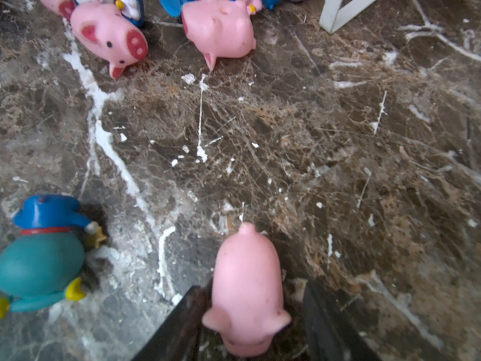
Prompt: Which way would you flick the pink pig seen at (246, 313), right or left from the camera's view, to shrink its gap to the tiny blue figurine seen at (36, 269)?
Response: Left.

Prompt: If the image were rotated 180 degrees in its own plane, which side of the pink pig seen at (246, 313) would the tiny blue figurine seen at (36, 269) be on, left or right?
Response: Right.

